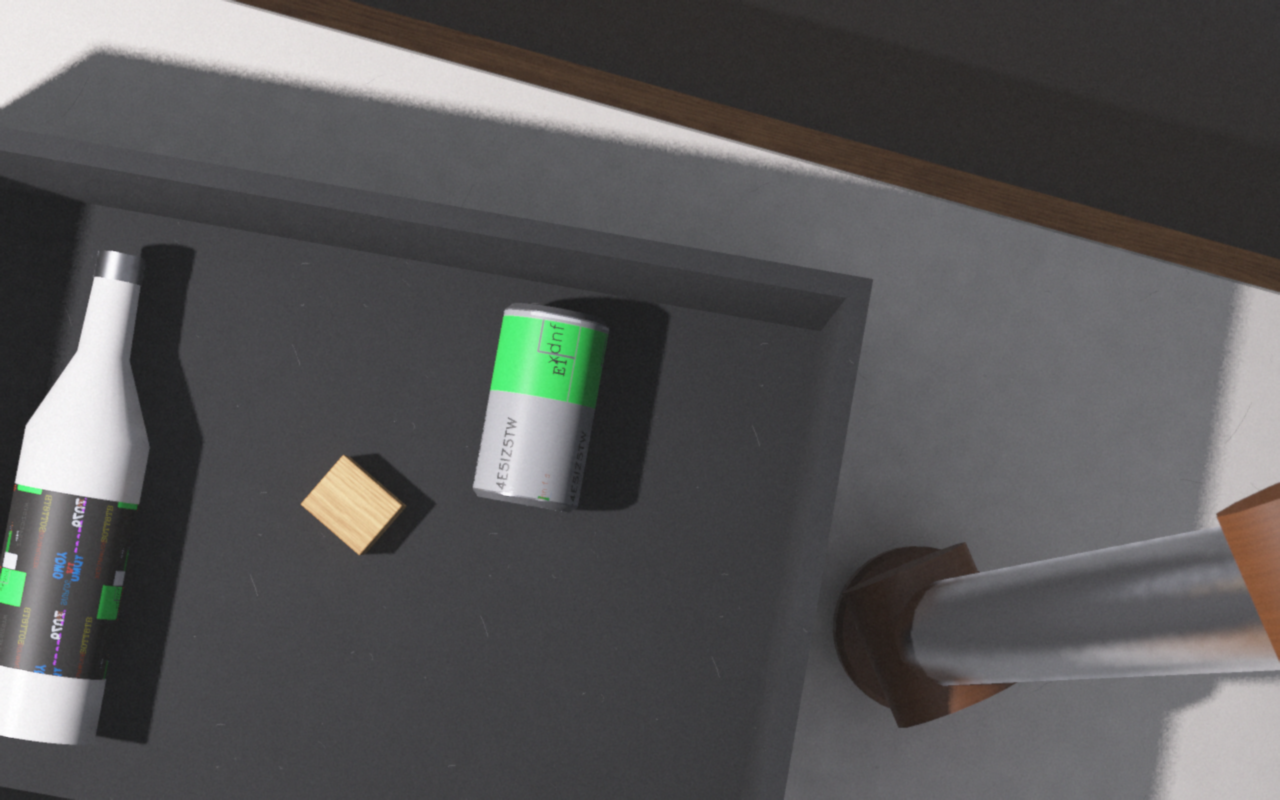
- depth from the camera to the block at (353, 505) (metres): 1.5
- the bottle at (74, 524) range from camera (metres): 1.5
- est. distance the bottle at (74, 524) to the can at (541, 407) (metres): 0.3
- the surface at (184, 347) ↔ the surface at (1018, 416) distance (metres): 0.5
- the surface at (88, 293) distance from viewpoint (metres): 1.6
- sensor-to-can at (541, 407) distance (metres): 1.5
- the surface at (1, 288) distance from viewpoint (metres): 1.6
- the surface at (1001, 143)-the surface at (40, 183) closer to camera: surface at (40, 183)
